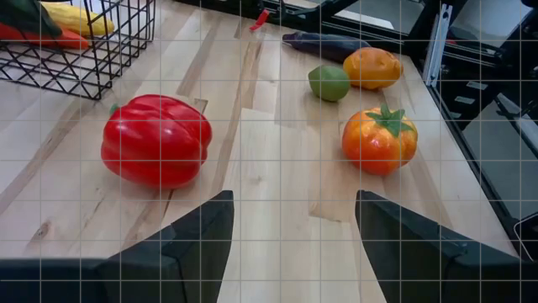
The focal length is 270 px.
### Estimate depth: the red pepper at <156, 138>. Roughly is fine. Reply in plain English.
21 cm, roughly.

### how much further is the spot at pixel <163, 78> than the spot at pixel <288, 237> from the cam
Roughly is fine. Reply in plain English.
12 cm farther.

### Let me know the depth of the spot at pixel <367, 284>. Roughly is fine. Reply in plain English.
23 cm from the camera.

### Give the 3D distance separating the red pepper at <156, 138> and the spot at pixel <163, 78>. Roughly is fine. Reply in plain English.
About 19 cm.

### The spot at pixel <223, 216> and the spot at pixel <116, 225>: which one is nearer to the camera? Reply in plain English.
The spot at pixel <223, 216> is nearer.

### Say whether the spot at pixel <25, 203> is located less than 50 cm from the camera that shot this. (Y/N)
Y

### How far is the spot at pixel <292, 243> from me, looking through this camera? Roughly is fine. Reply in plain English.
25 cm, roughly.

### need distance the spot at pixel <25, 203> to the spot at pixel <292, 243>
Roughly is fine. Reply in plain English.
About 23 cm apart.

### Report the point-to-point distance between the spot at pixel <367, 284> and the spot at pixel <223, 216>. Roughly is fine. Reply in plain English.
I get 20 cm.

